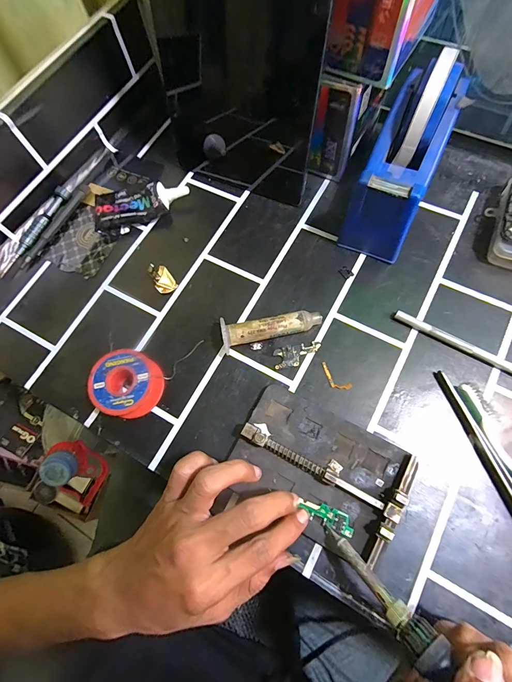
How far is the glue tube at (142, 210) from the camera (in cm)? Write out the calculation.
Opposite edges: (94, 216), (189, 193)
Physical size ≈ 10.2 cm
Size in the image = √((189 − 94)² + (216 − 193)²) = 98 px
Focal length ≈ 330 px
Depth = focal length × physical size ÷ size in the image = 330 × 10.2 ÷ 98 = 34.3 cm
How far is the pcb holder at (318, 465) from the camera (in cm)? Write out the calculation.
Opposite edges: (243, 425), (403, 517)
Physical size ≈ 14.0 cm
Size in the image = √((403 − 243)² + (517 − 425)²) = 185 px
Depth = focal length × physical size ÷ size in the image = 330 × 14.0 ÷ 185 = 25.0 cm
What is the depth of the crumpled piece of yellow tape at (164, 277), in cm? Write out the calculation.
Opposite edges: (151, 263), (170, 293)
Physical size ≈ 3.5 cm
Size in the image = √((170 − 151)² + (293 − 263)²) = 36 px
Depth = focal length × physical size ÷ size in the image = 330 × 3.5 ÷ 36 = 32.1 cm
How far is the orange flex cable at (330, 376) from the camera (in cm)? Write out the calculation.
Opposite edges: (321, 363), (351, 388)
Physical size ≈ 3.3 cm
Size in the image = √((351 − 321)² + (388 − 363)²) = 39 px
Depth = focal length × physical size ÷ size in the image = 330 × 3.3 ÷ 39 = 27.9 cm
